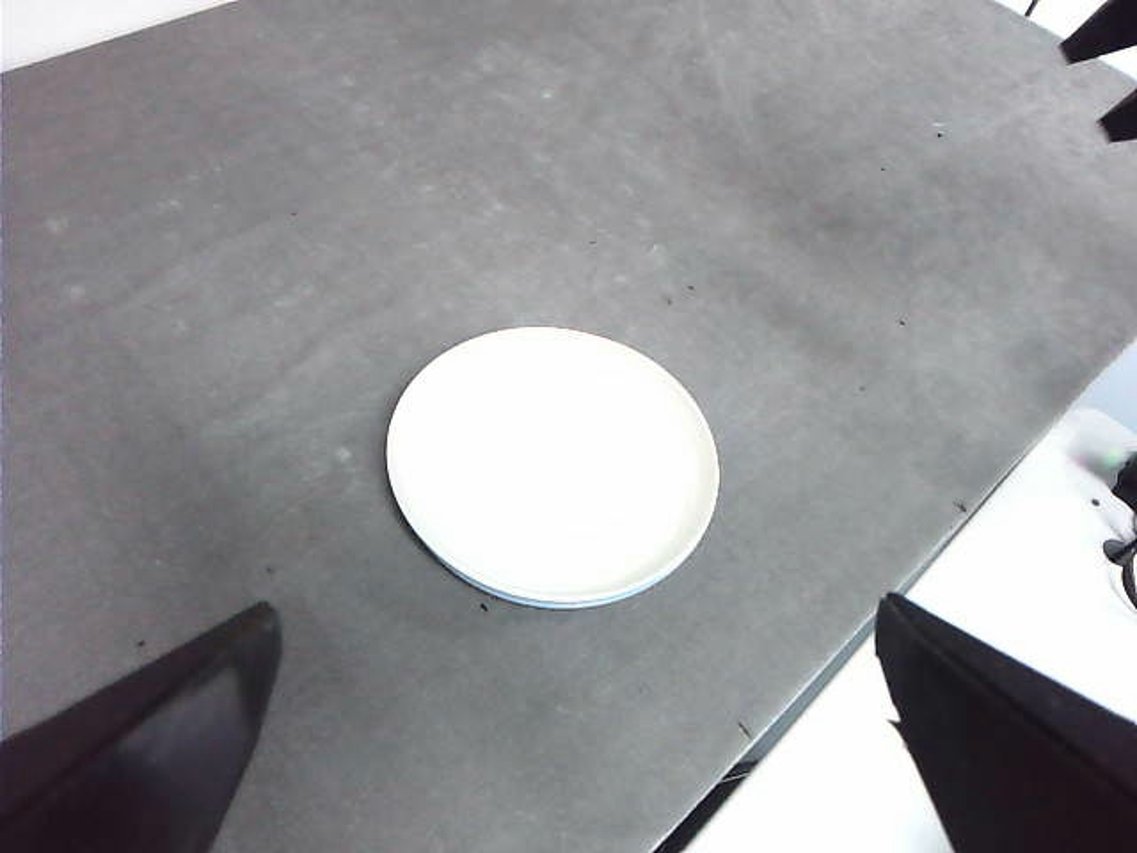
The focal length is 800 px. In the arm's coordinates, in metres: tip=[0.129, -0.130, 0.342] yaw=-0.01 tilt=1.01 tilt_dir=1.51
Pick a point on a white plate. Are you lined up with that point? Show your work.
White plate: at (555, 461)
Spot straight below the gripper: below the image
Error right in the image ≈ 0.004 m
Error up in the image ≈ 0.243 m
Image right, in the arm's axes = (cos(yaw), sin(yaw)) = (cos(-0.01), sin(-0.01)) = (1.000, -0.010)
Image up, in the arm's axes = (-sin(yaw), cos(yaw)) = (0.010, 1.000)
Move = error right · image right + error up · image up = 0.004 · (1.000, -0.010) + 0.243 · (0.010, 1.000) = (0.006, 0.243) m
New position = tip + move = (0.129, -0.130) + (0.006, 0.243) = (0.135, 0.113) m
Length of the move = √(0.006² + 0.243²) = 0.243 m
Lined up (within 0.02 m)? 0.243 ≥ 0.02, so no
